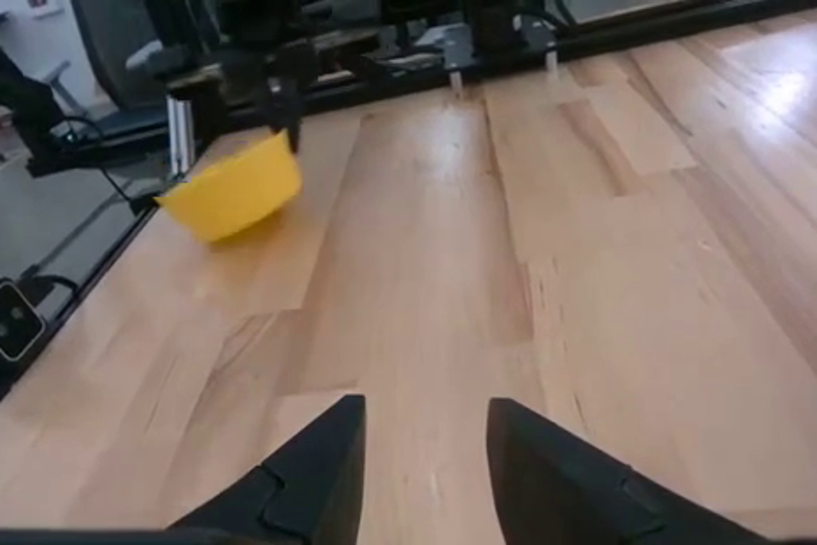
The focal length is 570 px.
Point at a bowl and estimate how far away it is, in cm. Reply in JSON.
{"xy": [234, 187], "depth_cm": 45.5}
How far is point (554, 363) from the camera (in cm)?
28.1
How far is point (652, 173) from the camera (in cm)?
40.5
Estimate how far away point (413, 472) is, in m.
0.249
